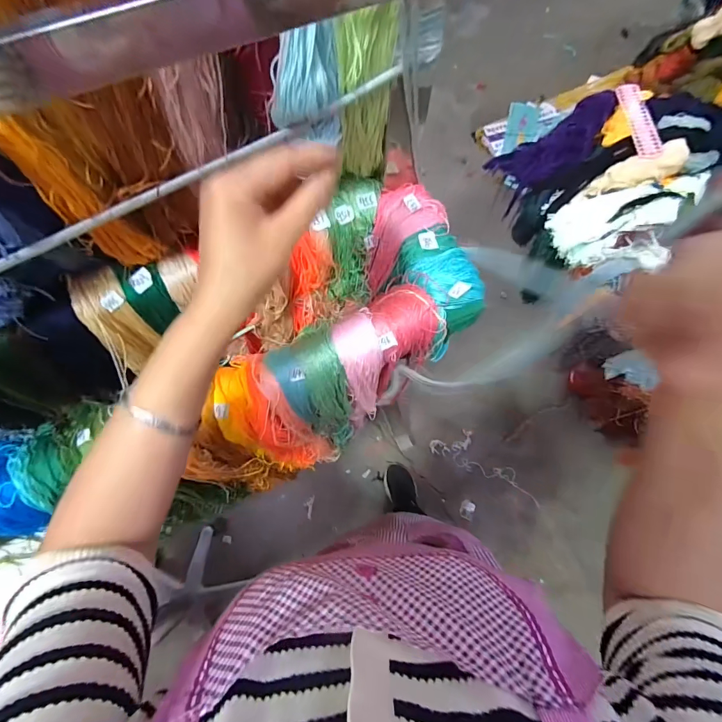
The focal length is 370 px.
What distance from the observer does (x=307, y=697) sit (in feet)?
0.665

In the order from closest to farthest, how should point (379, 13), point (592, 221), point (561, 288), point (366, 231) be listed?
1. point (379, 13)
2. point (366, 231)
3. point (592, 221)
4. point (561, 288)

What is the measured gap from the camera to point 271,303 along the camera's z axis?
573 mm

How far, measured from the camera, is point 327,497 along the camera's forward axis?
131.8 cm

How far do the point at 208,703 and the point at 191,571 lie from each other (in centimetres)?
116.3

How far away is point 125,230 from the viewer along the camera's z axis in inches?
15.71

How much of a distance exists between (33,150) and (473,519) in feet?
4.482

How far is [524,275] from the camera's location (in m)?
1.157

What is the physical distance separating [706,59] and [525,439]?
1139 mm

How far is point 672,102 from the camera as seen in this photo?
3.221 ft

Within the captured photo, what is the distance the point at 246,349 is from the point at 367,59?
46.8cm

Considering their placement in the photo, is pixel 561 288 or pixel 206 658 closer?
pixel 206 658

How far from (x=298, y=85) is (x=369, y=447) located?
3.803 feet

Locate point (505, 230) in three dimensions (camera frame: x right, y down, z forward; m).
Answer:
(0.436, -0.391, 1.136)

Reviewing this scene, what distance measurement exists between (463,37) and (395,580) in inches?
95.97

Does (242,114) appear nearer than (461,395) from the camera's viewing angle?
Yes

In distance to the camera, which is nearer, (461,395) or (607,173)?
(607,173)

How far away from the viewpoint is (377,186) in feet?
1.655

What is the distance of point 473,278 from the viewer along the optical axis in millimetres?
468

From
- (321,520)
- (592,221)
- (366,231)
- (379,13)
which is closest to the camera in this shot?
(379,13)

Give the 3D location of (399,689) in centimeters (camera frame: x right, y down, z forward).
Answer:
(2.2, 18.4, 20.5)

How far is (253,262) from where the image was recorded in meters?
0.262

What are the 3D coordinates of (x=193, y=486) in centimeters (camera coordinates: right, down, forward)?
(-27.0, 20.3, 59.9)
